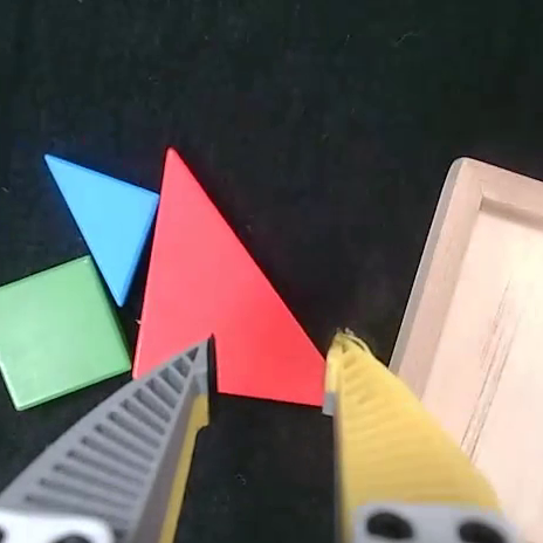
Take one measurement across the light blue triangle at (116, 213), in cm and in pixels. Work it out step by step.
True size: about 2.4 cm
Edges: (81, 231), (157, 193)
Apparent size = sqrt((157 - 81)^2 + (231 - 193)^2) = 85 px
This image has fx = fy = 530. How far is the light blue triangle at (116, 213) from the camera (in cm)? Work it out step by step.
Distance from the camera = focal length * true size / apparent size = 530 * 2.4 / 85 = 15.0 cm
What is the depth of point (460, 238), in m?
0.161
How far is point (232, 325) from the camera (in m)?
0.155
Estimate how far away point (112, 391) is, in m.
0.162
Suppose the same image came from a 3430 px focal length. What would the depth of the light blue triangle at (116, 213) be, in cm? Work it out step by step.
Distance from the camera = focal length * true size / apparent size = 3430 * 2.4 / 85 = 96.8 cm
